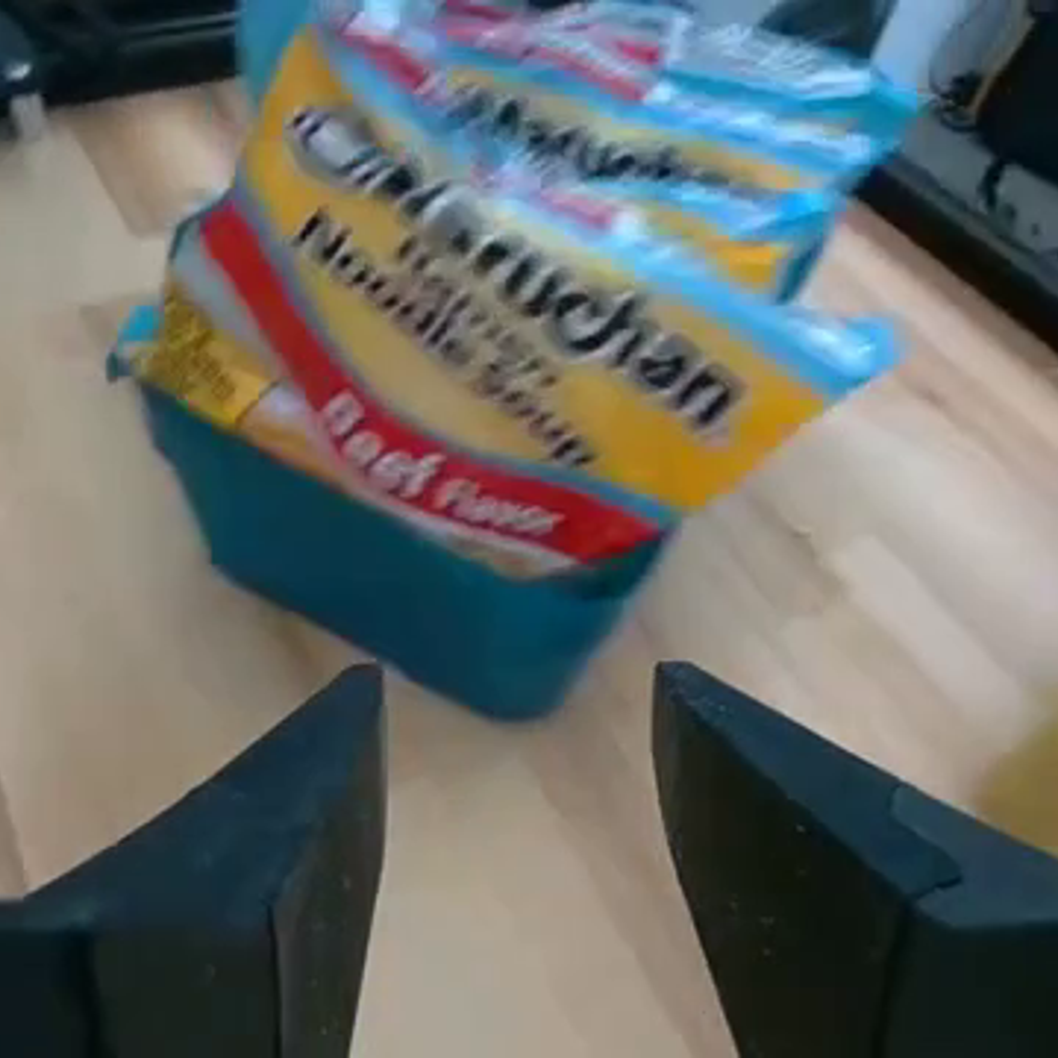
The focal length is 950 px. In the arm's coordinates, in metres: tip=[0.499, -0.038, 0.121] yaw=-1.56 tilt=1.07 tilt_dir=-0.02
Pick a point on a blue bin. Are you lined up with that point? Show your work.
Blue bin: pixel (489, 636)
Going straight down, the gripper lands at: (448, 1000)
Error right in the picture ≈ 0.007 m
Error up in the picture ≈ 0.066 m
Picture right, in the arm's axes = (cos(yaw), sin(yaw)) = (cos(-1.56), sin(-1.56)) = (0.011, -1.000)
Picture up, in the arm's axes = (-sin(yaw), cos(yaw)) = (1.000, 0.011)
Move = error right * picture right + error up * picture up = 0.007 * (0.011, -1.000) + 0.066 * (1.000, 0.011) = (0.066, -0.006) m
Goal = tip + move = (0.499, -0.038) + (0.066, -0.006) = (0.565, -0.044) m
Length of the move = sqrt(0.066^2 + (-0.006)^2) = 0.066 m
Lined up (within 0.02 m)? 0.066 >= 0.02, so no
